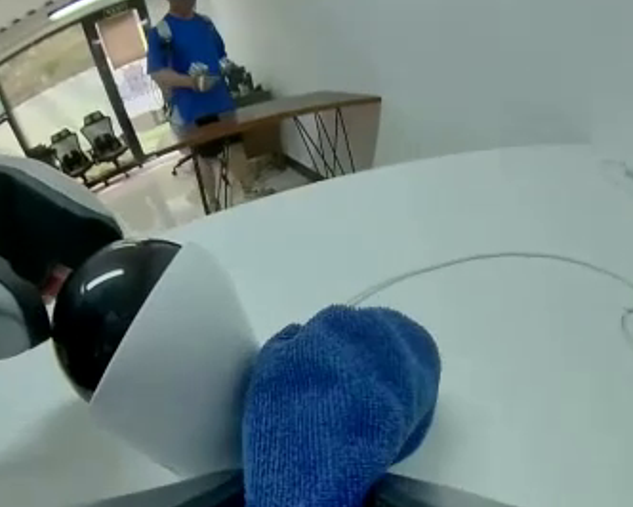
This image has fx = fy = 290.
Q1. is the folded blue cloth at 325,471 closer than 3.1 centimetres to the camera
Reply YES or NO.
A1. NO.

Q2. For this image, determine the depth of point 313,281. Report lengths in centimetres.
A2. 23.8 centimetres.

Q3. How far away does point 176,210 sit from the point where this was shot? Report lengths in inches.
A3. 94.6 inches from the camera.

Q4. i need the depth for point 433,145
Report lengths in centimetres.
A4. It's roughly 108.0 centimetres from the lens.

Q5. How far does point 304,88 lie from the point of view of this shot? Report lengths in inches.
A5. 71.8 inches.

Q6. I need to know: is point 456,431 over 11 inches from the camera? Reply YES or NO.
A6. NO.

